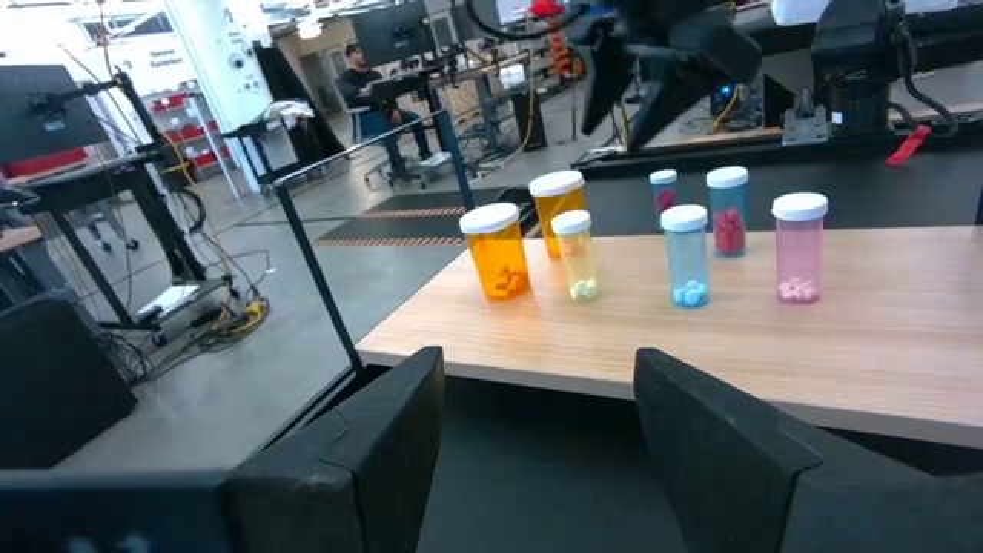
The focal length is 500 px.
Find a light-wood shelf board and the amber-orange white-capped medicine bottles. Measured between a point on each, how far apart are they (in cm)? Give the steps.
Light-wood shelf board: pixel (860, 331), depth ≈ 25.9 cm
Amber-orange white-capped medicine bottles: pixel (498, 251), depth ≈ 38.1 cm
Gap across the image ≈ 19.6 cm
Depth gap = 38.1 - 25.9 = 12.2 cm
Distance = √(gap across the image² + depth gap²) = √(19.6² + 12.2²) = 23.1 cm
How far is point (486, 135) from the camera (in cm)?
331.8
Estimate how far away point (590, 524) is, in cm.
24.2
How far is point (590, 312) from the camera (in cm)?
34.6
